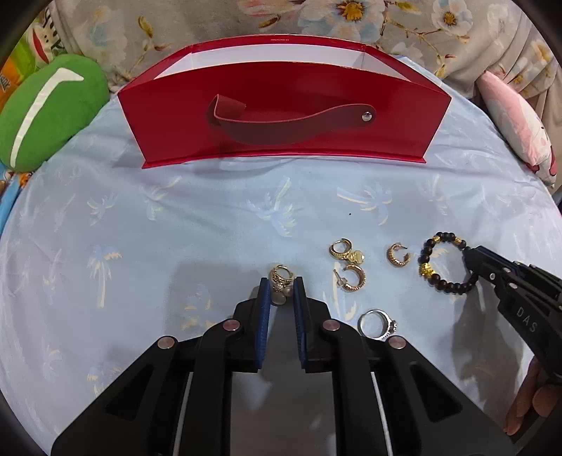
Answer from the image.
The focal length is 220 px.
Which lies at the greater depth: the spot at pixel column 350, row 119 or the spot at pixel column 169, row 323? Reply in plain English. The more distant is the spot at pixel column 350, row 119.
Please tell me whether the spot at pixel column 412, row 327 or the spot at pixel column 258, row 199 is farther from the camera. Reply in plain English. I think the spot at pixel column 258, row 199.
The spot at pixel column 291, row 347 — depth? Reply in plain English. That's 109 millimeters.
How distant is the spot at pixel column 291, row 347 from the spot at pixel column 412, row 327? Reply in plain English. 80 millimeters or so.
